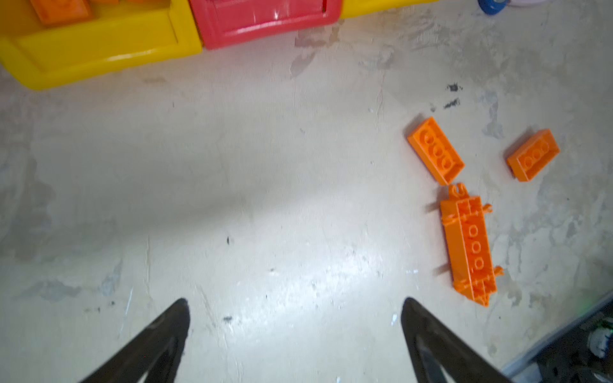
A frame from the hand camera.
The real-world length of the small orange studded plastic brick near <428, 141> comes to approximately 6.6 cm.
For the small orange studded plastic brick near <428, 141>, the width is 3.7 cm.
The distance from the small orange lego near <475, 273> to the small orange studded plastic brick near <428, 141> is 13.9 cm.
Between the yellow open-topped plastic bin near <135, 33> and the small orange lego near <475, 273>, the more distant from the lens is the small orange lego.
